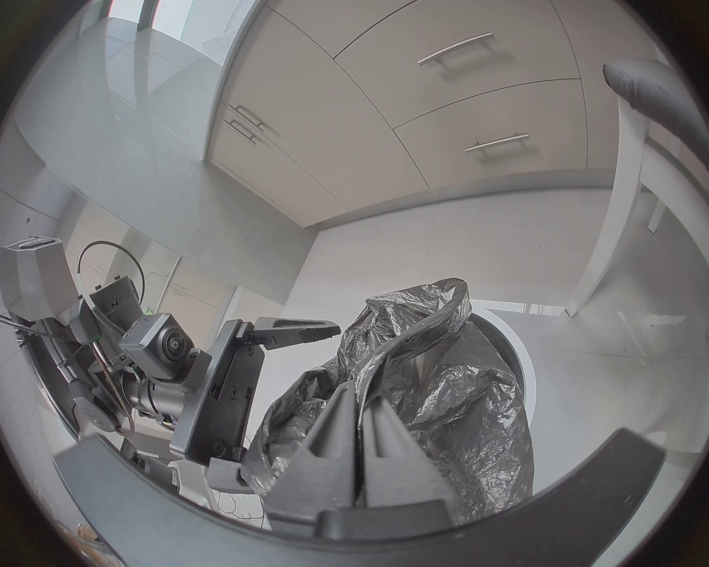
1. Is the spot at pixel (485,152) in front of the spot at pixel (190,305), as seen from the camera? True or false?
True.
2. Is the spot at pixel (224,376) nearer than 30 cm to the camera or not? True or false?
True.
3. What's the depth of the spot at pixel (405,126) in this frame? Reply in plain English.
From where the picture was taken, the spot at pixel (405,126) is about 37.8 cm away.
4. Determine whether the spot at pixel (263,195) is positioned at a distance of less than 70 cm from the camera. True or false?
False.
